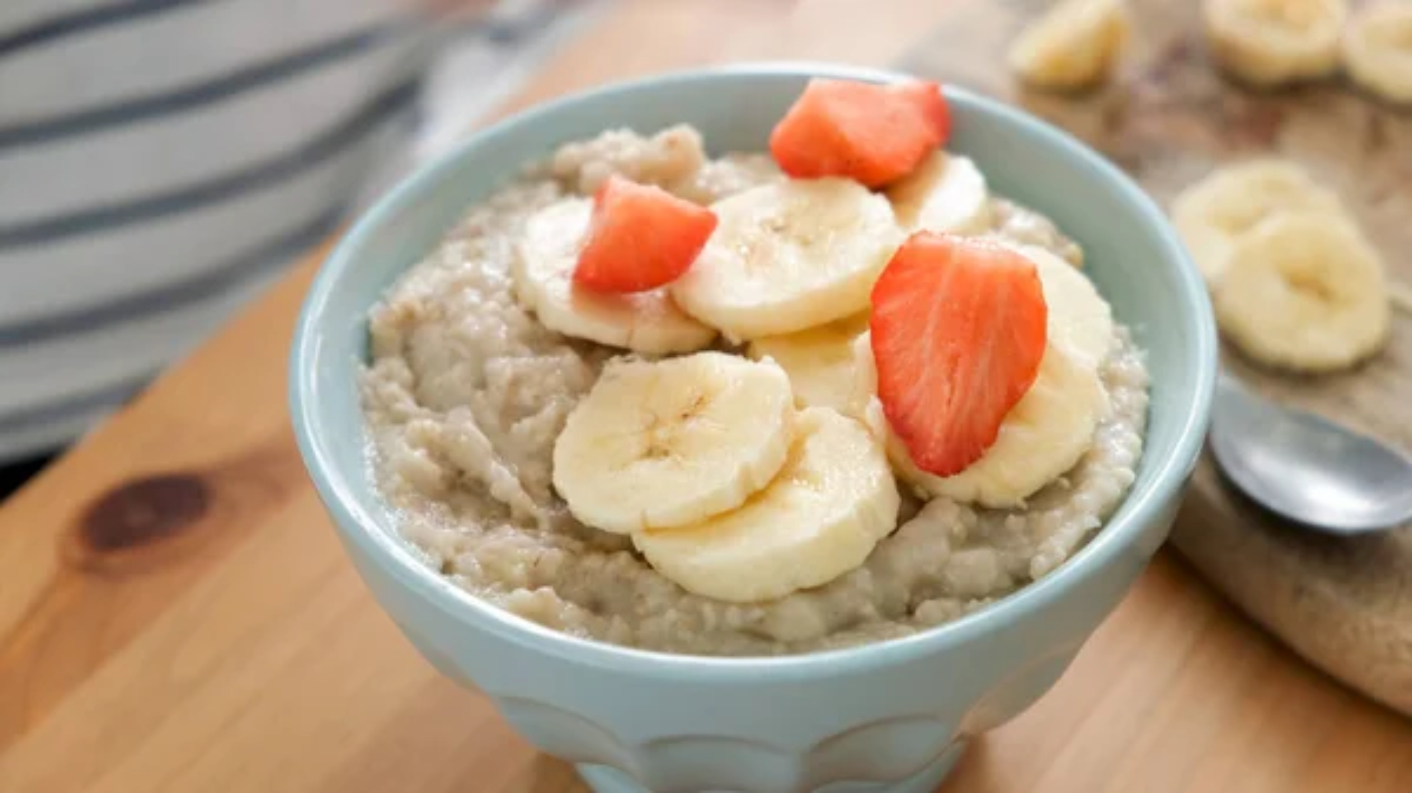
Please tell me how long the oatmeal porridge seen at (x=749, y=396) is.
close to 10.9 cm
Quick one: is the strawberry slice seen at (x=954, y=344) under 1 cm wide?
no
I want to know how far the bowl rim seen at (x=693, y=662) is from the camera.
I'd say 28.1 cm.
